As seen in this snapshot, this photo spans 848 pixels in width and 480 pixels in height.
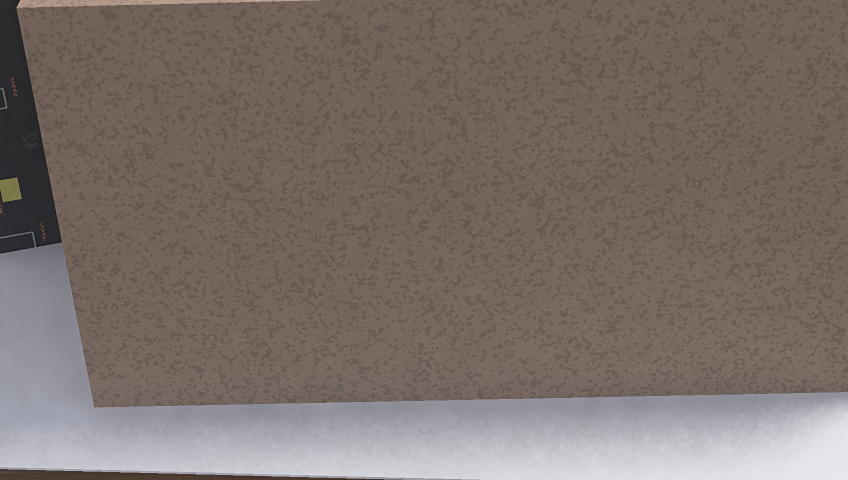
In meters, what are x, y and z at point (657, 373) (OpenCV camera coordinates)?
(0.116, 0.066, 0.745)

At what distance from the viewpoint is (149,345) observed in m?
0.736

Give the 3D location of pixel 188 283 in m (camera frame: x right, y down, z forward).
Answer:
(-0.112, 0.021, 0.715)

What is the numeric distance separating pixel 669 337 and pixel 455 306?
10.6 cm

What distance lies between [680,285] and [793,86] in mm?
114

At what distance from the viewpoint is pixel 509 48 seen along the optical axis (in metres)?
0.646

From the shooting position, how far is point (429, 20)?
0.639 m

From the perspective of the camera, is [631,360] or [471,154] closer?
[471,154]

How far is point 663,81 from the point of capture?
25.77 inches

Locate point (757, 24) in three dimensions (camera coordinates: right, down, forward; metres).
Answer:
(0.142, -0.092, 0.639)

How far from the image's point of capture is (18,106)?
0.830 meters

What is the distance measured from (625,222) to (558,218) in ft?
0.102

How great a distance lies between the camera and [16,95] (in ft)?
2.709

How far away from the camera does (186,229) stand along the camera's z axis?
69.8 cm

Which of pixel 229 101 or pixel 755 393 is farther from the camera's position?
pixel 755 393

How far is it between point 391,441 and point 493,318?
78 millimetres

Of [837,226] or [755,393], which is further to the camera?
[755,393]

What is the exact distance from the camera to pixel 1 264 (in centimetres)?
86.7

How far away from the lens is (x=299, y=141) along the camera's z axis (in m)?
0.672

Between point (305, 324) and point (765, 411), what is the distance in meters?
0.231

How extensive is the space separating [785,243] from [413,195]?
0.576 ft
